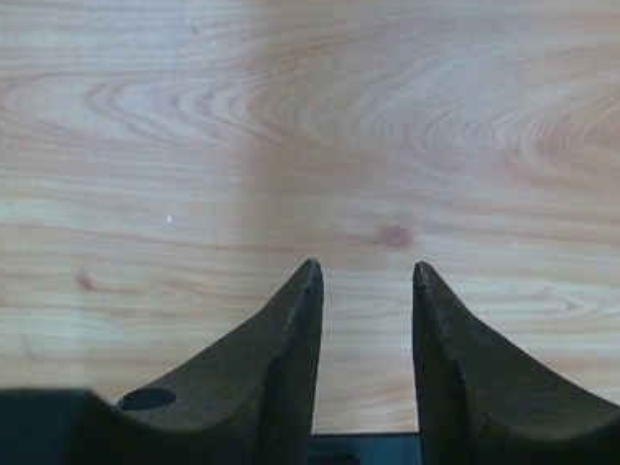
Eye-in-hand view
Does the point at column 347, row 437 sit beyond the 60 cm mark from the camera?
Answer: no
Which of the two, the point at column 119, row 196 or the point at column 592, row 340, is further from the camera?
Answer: the point at column 592, row 340
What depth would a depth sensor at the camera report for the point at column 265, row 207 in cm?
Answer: 26.7 cm
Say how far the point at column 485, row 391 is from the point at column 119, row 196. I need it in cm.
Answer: 20.9 cm
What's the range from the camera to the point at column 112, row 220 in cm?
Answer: 26.4 cm
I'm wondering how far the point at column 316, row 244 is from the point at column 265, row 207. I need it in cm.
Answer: 2.8 cm
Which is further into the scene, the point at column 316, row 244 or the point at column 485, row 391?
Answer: the point at column 316, row 244
